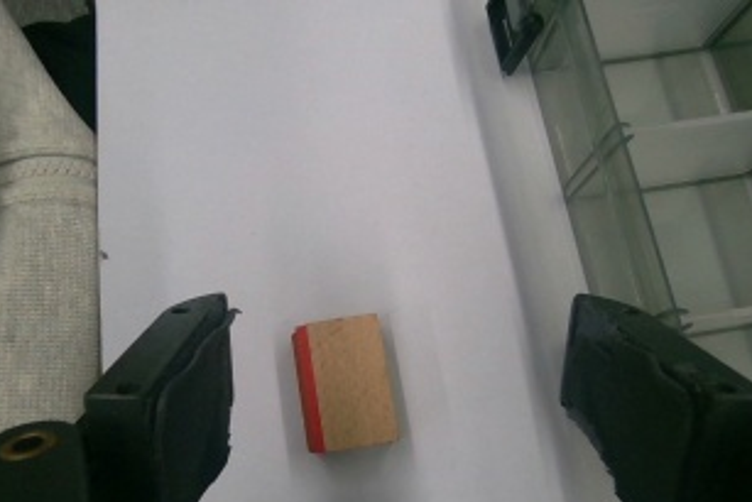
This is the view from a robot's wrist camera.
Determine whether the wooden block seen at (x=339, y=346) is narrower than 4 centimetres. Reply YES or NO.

YES

